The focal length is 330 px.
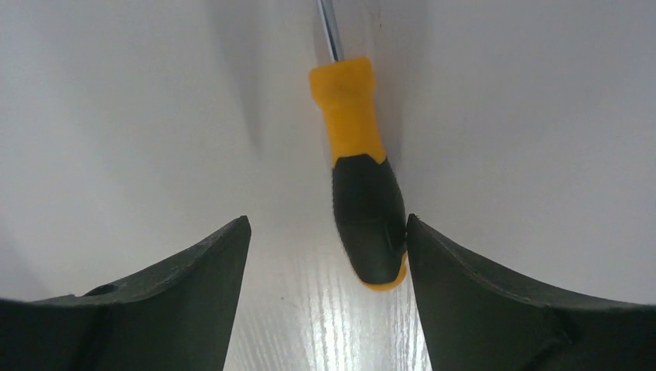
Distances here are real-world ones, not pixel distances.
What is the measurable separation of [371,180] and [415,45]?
0.062 metres

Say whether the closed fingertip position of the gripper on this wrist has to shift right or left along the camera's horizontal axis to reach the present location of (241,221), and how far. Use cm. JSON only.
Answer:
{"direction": "left", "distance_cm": 3.4}

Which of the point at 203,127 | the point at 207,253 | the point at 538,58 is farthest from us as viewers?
the point at 203,127

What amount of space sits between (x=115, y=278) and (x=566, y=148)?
0.879ft

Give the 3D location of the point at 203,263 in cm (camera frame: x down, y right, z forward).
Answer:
(2.2, -3.5, 9.2)

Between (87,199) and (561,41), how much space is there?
24.9 centimetres

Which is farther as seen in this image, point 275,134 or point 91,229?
point 91,229

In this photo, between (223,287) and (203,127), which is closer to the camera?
(223,287)

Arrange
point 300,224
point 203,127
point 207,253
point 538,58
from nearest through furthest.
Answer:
point 207,253 < point 538,58 < point 203,127 < point 300,224

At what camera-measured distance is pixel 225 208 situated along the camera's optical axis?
0.184 m

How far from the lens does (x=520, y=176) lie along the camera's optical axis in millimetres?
165

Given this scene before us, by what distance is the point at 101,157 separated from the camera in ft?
0.573

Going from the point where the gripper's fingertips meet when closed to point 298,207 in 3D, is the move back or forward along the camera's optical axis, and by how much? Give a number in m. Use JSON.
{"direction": "forward", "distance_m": 0.031}

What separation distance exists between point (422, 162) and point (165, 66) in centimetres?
13.0

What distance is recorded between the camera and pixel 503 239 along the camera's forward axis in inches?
7.14

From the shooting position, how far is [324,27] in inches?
5.56

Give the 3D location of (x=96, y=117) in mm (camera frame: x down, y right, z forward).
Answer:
(-34, -117, 165)

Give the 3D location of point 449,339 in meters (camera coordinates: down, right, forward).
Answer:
(0.044, 0.034, 0.095)

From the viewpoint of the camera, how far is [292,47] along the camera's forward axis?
0.479 ft

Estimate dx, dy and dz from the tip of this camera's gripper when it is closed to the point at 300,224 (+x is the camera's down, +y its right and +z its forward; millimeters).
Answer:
(5, -15, 36)

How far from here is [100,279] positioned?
0.213 meters

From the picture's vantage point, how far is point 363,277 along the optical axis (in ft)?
0.518

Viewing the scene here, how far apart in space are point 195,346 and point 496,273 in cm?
8.0

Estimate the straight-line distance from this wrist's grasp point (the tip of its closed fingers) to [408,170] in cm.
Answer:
5.1

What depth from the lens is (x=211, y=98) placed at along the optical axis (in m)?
0.158

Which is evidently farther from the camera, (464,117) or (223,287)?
(464,117)

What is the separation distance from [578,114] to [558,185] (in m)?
0.036
